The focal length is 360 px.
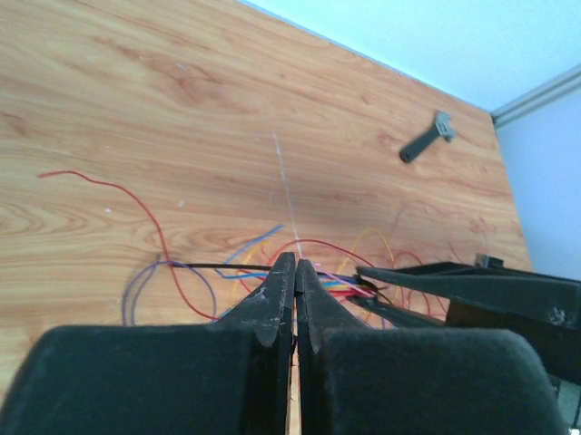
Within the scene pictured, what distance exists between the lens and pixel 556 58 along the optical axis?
67.8cm

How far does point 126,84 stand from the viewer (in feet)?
1.148

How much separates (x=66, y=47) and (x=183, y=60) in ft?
0.370

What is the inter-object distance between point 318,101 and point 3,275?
399mm

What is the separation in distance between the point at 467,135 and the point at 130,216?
64.8cm

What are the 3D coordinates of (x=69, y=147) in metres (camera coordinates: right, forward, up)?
(-0.197, 0.305, 0.064)

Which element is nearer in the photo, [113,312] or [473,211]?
[113,312]

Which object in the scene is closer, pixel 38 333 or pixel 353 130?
pixel 38 333

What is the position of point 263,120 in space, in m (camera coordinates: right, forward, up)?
(-0.040, 0.432, 0.123)

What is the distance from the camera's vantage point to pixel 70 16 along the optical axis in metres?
0.339

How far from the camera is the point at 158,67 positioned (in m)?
0.375

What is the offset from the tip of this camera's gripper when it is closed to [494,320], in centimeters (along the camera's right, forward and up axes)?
(12.2, 6.6, -4.3)

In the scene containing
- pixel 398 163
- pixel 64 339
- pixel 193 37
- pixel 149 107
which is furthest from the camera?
pixel 398 163

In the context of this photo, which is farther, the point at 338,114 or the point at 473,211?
the point at 473,211

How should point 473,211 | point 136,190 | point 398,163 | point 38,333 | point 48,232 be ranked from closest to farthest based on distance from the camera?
point 38,333
point 48,232
point 136,190
point 398,163
point 473,211

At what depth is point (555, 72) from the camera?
0.719 meters

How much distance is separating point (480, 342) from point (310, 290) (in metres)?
0.073

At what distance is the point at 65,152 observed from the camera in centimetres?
30.3

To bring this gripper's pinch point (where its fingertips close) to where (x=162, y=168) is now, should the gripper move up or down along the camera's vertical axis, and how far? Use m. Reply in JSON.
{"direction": "up", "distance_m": 0.070}

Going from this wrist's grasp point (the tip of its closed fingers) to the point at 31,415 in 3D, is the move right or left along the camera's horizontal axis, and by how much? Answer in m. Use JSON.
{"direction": "left", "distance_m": 0.022}

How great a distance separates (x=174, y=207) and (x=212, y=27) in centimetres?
24.2

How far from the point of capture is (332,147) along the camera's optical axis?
1.587 ft

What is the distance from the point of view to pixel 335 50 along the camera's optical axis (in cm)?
55.0

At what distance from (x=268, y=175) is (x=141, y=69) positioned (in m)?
0.172

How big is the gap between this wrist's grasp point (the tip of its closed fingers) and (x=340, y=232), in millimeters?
303

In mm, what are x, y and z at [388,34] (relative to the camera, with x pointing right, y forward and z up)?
(150, 569, 301)

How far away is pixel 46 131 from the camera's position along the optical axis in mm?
299
